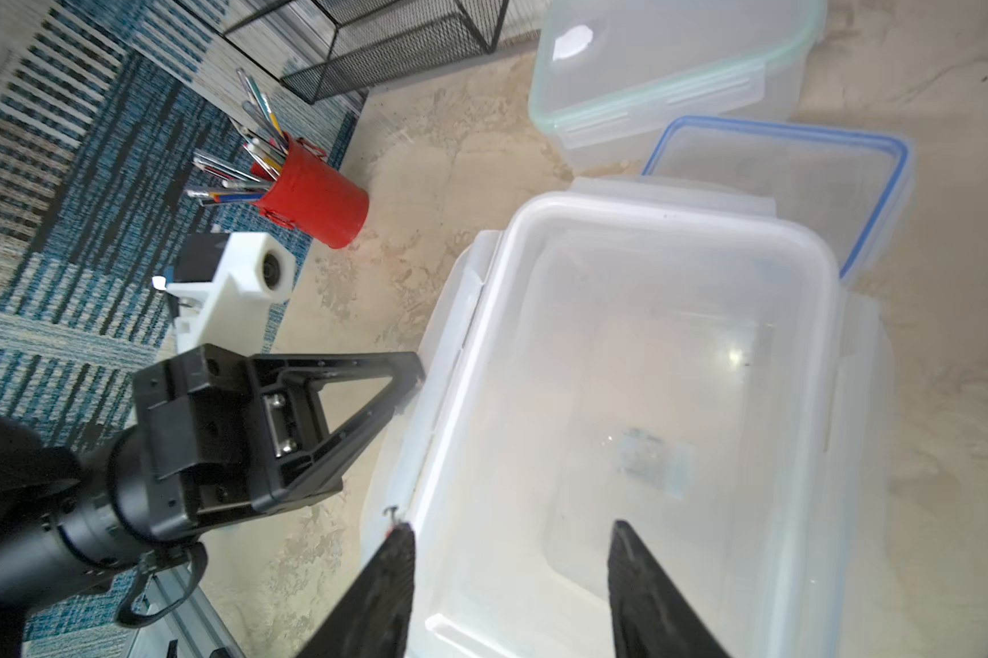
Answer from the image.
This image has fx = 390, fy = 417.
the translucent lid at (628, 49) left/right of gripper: right
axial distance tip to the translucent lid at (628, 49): 27.6 centimeters
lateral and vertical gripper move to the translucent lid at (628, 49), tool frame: 8.4 centimeters to the right / 13.3 centimeters up
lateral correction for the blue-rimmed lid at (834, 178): right
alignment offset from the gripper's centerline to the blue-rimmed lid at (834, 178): 21.6 centimeters to the right / 5.8 centimeters up
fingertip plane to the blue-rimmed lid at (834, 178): 21.4 centimeters
